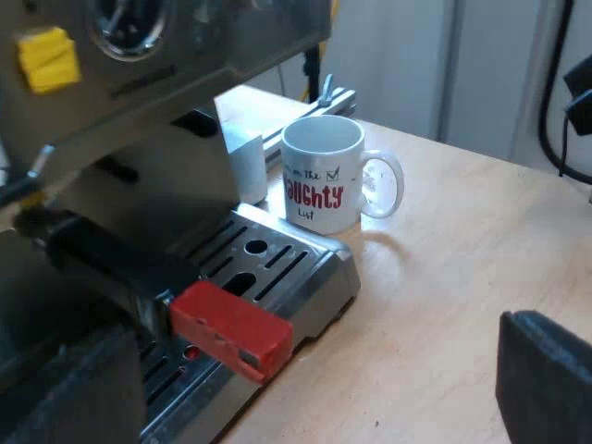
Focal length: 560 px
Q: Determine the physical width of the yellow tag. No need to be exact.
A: Approx. 2 cm
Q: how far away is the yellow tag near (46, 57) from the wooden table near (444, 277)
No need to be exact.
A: Approx. 39 cm
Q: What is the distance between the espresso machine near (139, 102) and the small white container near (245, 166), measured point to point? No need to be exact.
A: Approx. 31 cm
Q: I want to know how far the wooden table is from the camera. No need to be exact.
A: Approx. 51 cm
